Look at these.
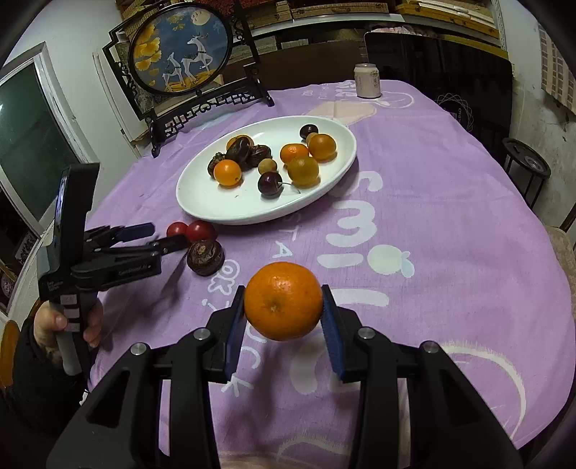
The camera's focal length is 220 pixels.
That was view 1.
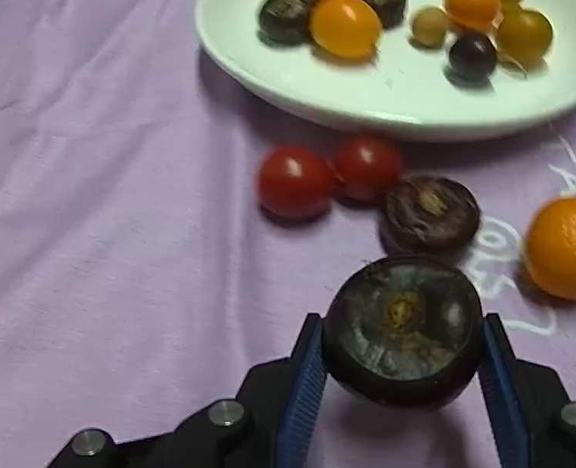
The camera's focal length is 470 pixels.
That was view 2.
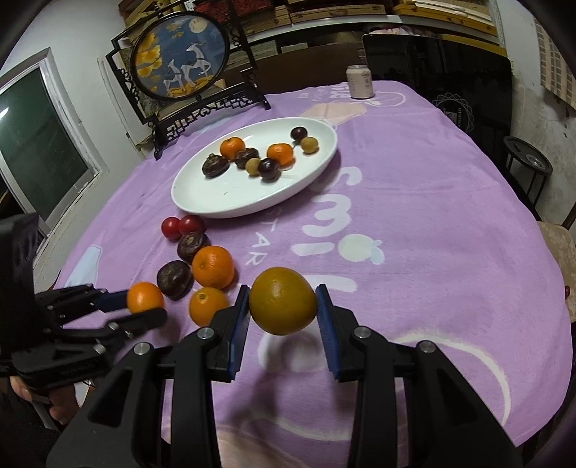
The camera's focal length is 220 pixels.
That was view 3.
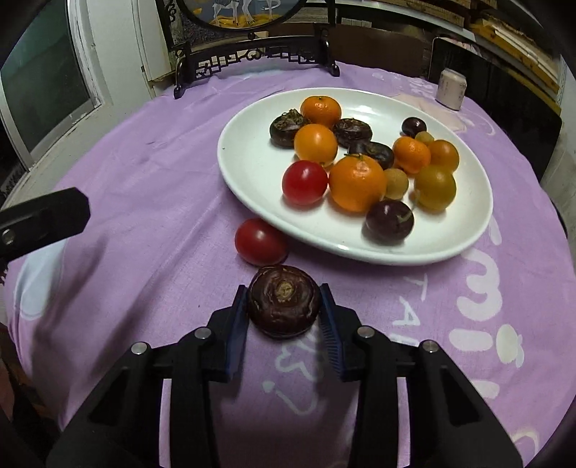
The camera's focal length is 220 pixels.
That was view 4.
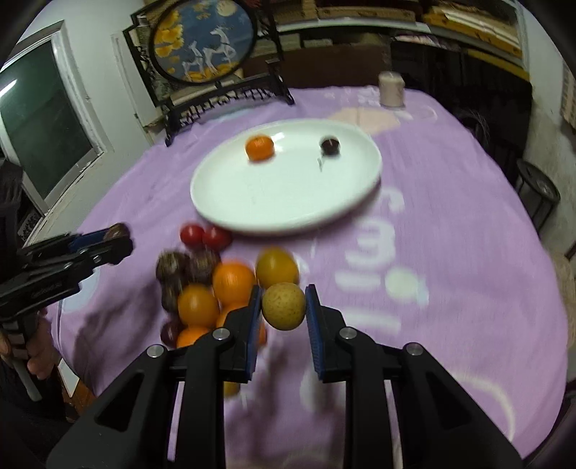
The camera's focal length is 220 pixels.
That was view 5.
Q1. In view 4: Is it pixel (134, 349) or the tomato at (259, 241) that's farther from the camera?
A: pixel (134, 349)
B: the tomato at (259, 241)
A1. B

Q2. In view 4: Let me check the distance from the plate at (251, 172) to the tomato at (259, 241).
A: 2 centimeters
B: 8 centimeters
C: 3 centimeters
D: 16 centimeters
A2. B

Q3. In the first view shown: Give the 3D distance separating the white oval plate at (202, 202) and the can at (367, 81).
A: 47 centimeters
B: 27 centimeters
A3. A

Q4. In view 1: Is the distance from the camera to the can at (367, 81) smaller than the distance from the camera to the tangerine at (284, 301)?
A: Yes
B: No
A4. B

